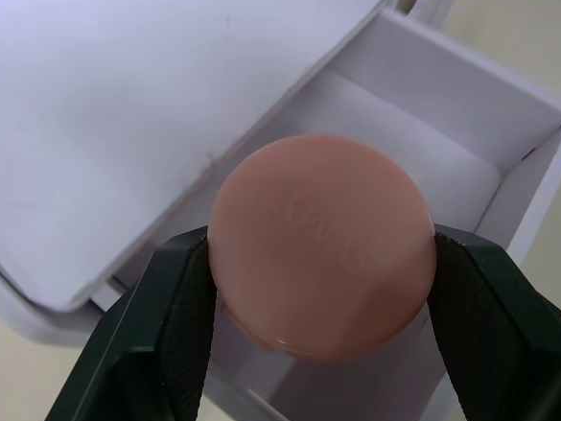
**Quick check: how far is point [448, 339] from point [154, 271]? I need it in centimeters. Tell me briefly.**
The straight-line distance between point [448, 339] and point [154, 271] is 6.1 cm.

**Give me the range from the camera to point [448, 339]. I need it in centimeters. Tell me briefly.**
The distance between the lens and point [448, 339] is 7.9 cm.

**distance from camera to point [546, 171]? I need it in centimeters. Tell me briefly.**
Point [546, 171] has a depth from the camera of 12.3 cm.

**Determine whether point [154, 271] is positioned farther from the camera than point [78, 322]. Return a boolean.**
false

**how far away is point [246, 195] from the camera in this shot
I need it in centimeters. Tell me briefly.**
The camera sees point [246, 195] at a depth of 8.4 cm.

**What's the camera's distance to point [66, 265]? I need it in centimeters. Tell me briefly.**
The camera sees point [66, 265] at a depth of 9.2 cm.

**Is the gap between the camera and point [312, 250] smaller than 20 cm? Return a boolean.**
true

